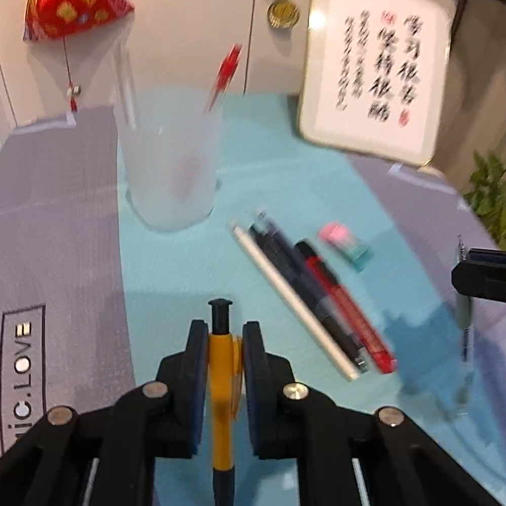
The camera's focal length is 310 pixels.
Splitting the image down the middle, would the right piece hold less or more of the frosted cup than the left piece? Less
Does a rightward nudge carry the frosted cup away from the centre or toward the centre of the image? Toward the centre
